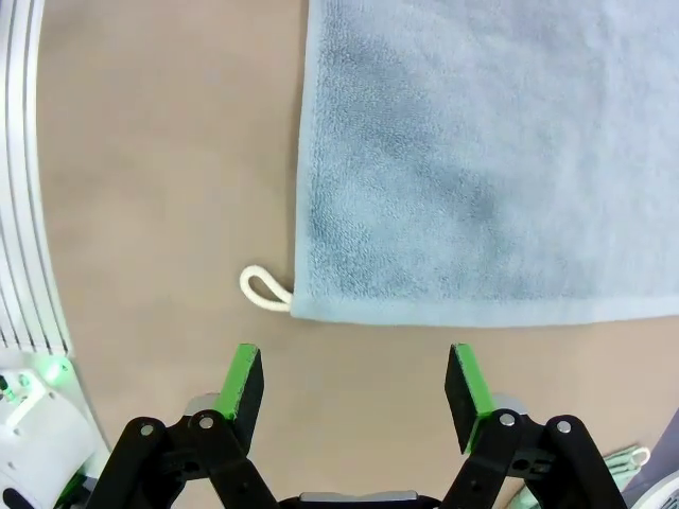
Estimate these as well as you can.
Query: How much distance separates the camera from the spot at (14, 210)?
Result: about 310 millimeters
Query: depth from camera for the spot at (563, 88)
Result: about 175 millimeters
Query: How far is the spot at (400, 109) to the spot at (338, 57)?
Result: about 39 millimeters
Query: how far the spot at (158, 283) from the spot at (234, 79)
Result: about 119 millimeters
